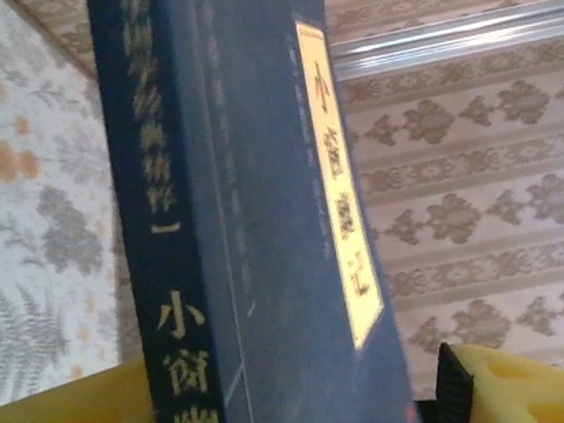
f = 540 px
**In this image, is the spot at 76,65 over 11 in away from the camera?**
Yes.

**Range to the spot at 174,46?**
5.7 cm.

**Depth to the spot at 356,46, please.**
75.0 cm.

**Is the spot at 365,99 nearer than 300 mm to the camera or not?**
No.

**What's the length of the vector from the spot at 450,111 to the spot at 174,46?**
72.8 cm.

